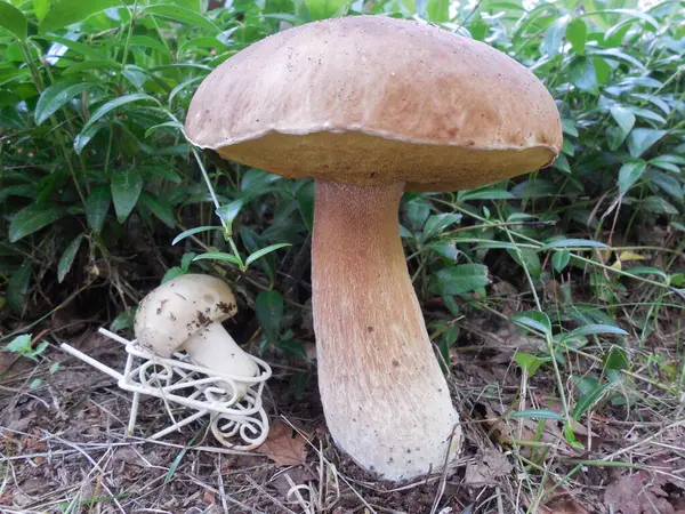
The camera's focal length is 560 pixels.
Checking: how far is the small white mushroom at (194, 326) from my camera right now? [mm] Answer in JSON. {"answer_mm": 263}
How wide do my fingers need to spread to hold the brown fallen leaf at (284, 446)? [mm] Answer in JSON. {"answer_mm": 19}
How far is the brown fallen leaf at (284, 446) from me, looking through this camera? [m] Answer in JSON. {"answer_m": 0.285}
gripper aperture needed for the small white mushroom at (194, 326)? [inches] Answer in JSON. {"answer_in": 1.7}
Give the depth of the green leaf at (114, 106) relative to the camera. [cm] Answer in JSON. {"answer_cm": 26.3}
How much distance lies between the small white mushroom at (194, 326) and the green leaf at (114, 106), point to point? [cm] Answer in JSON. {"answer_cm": 10.9}
